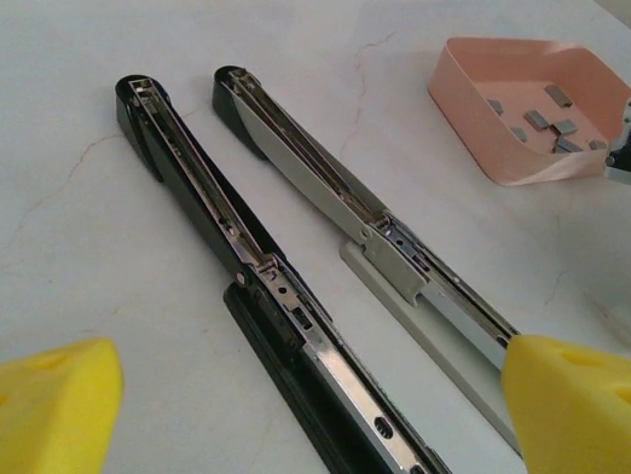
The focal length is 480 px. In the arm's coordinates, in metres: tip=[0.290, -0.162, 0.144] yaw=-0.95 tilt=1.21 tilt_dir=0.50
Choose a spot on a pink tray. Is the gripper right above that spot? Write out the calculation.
Pink tray: pixel (479, 70)
Spot straight below the gripper: below the picture
Error right in the picture ≈ 0.190 m
Error up in the picture ≈ 0.323 m
Picture right, in the arm's axes = (cos(yaw), sin(yaw)) = (cos(-0.95), sin(-0.95)) = (0.582, -0.813)
Picture up, in the arm's axes = (-sin(yaw), cos(yaw)) = (0.813, 0.582)
Move = error right × picture right + error up × picture up = 0.190 × (0.582, -0.813) + 0.323 × (0.813, 0.582) = (0.373, 0.034) m
Target = tip + move = (0.290, -0.162) + (0.373, 0.034) = (0.663, -0.128) m
Distance to move = √(0.373² + 0.034²) = 0.375 m
Lined up (within 0.02 m)? 0.375 ≥ 0.02, so no
